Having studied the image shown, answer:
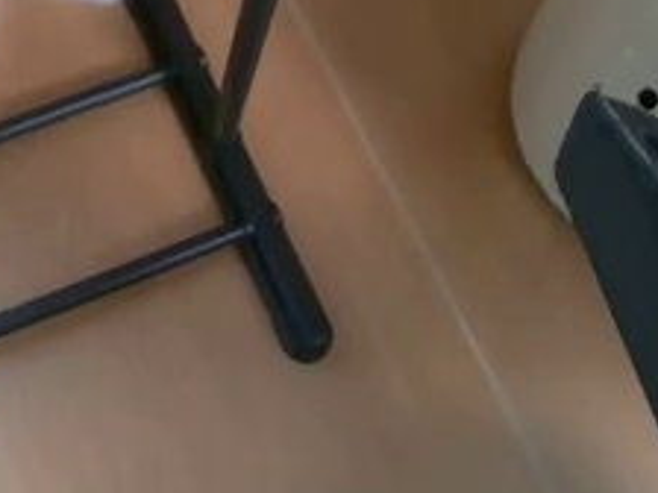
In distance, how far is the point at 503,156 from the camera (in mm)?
961

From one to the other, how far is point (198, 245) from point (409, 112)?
25.6 centimetres

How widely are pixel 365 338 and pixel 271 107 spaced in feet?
0.782

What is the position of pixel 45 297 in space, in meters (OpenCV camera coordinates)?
(-0.247, 0.046, 0.812)

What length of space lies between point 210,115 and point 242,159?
0.054m

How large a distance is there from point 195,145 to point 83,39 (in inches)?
6.22

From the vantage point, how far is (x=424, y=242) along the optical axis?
91.8cm

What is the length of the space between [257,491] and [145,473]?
0.308ft

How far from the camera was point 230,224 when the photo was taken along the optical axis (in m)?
0.862

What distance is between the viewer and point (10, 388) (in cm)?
78.9

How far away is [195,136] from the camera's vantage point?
89.3 centimetres

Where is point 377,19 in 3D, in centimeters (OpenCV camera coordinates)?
(4.6, -23.2, 98.4)

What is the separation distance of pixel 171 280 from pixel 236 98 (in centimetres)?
18.2

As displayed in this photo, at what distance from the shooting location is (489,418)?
2.884ft

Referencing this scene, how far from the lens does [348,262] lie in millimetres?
895

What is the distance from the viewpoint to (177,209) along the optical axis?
87.5cm

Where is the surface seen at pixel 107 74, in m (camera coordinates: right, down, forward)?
(-0.215, -0.167, 0.901)

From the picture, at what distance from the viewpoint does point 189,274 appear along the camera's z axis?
0.858 m
